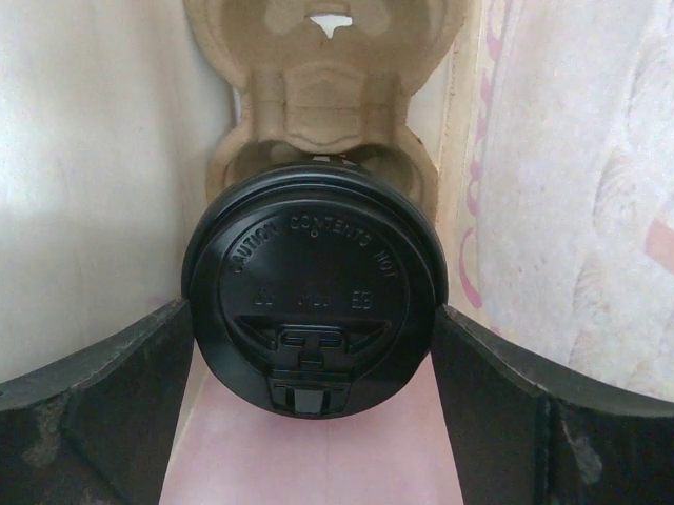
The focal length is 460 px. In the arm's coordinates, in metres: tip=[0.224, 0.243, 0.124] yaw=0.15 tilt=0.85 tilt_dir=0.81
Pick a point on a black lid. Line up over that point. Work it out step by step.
Black lid: at (314, 267)
Where the gripper would land: (310, 313)
Offset right in the image ≈ -0.003 m
Offset up in the image ≈ 0.019 m
Image right, in the arm's axes = (cos(yaw), sin(yaw)) = (cos(0.15), sin(0.15)) = (0.989, 0.149)
Image up, in the arm's axes = (-sin(yaw), cos(yaw)) = (-0.149, 0.989)
Move = offset right × image right + offset up × image up = -0.003 × (0.989, 0.149) + 0.019 × (-0.149, 0.989) = (-0.006, 0.018) m
Target = tip + move = (0.224, 0.243) + (-0.006, 0.018) = (0.218, 0.261) m
Distance to move = √((-0.006)² + 0.018²) = 0.019 m
Already lined up (within 0.02 m)? 0.019 < 0.02, so yes
